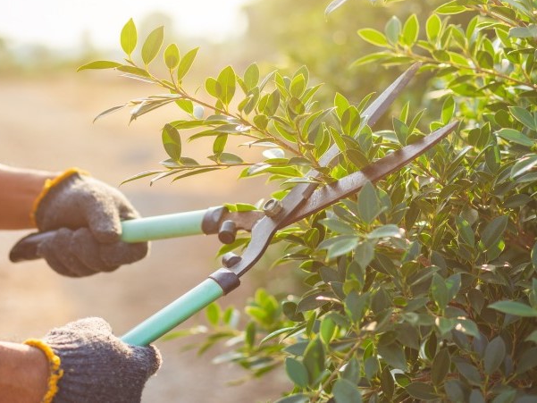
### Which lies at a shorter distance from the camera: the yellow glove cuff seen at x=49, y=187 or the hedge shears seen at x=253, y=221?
The hedge shears.

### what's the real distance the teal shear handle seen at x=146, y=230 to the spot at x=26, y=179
0.23 m.

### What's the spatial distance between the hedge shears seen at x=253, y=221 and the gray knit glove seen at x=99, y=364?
0.23 m.

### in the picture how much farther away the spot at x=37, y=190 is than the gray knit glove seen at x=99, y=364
0.37 m.

